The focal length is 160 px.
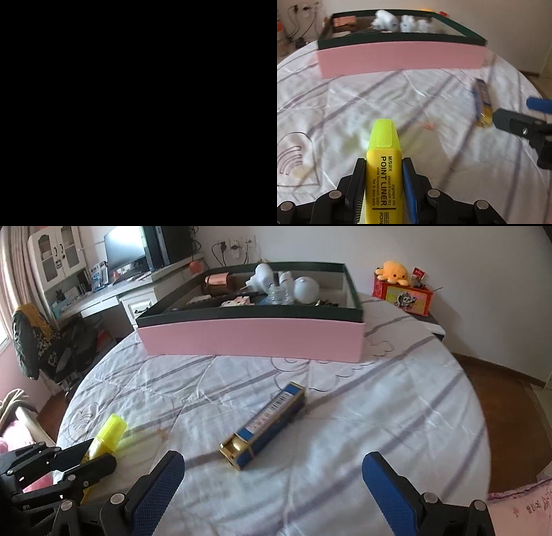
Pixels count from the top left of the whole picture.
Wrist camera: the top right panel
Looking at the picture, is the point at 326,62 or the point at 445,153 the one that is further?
the point at 326,62

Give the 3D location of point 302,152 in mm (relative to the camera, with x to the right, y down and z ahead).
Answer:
(-96, 36, 115)

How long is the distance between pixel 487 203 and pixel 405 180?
5.0 cm

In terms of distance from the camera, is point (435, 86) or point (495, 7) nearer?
point (435, 86)

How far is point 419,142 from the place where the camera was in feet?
0.482

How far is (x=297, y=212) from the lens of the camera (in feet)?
0.168

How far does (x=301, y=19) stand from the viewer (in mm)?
884

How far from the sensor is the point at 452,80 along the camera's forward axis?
239mm

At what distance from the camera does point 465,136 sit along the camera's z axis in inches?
6.40

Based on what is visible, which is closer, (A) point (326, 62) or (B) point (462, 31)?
(A) point (326, 62)

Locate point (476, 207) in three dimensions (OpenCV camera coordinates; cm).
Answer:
(3.2, 4.4, 6.5)

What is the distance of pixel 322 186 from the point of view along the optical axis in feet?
0.327

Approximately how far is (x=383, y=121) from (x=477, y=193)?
101 millimetres

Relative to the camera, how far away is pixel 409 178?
0.289 feet

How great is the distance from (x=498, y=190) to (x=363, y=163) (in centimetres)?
11.8

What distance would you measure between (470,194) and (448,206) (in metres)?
0.063

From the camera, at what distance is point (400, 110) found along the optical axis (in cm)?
17.3
